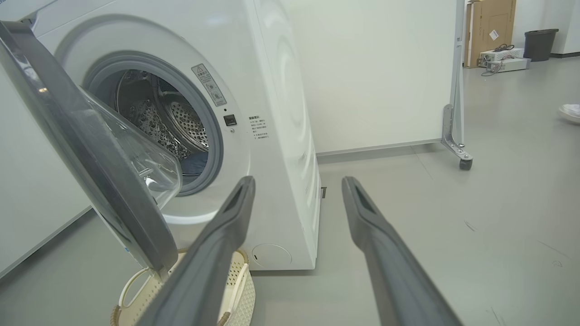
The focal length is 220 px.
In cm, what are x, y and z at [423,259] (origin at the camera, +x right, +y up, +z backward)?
(35.0, -20.1, -57.4)

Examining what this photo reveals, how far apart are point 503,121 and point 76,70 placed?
1744 mm

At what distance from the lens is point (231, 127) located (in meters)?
0.433

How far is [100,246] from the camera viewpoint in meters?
0.969

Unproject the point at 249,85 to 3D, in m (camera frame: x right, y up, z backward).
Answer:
(-0.066, 0.162, -0.374)

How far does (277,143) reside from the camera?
41.8cm

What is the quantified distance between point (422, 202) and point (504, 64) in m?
2.500

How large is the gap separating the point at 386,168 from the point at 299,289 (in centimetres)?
68.1

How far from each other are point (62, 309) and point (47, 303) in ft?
0.355

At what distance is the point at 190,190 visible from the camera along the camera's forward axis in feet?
1.727

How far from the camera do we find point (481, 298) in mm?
461

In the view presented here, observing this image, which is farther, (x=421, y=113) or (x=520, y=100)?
(x=520, y=100)

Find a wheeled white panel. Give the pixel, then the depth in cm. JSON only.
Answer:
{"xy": [453, 90], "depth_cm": 89.1}

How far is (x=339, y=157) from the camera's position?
1.147 m

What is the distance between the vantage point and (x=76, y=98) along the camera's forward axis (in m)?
0.206

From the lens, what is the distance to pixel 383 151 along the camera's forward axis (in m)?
1.151

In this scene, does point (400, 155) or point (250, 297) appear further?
point (400, 155)

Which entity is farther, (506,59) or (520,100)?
(506,59)
